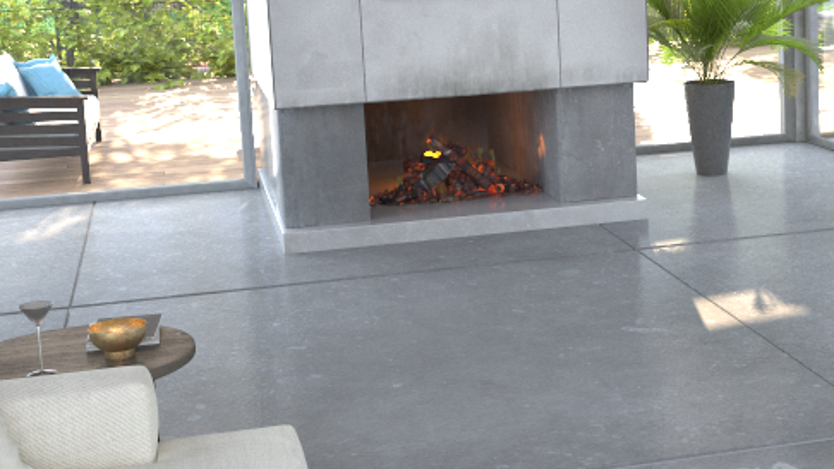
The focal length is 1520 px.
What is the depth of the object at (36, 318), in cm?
450.0
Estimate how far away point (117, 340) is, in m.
4.62
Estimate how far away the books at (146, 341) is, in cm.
490.7
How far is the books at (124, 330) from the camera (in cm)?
490.5
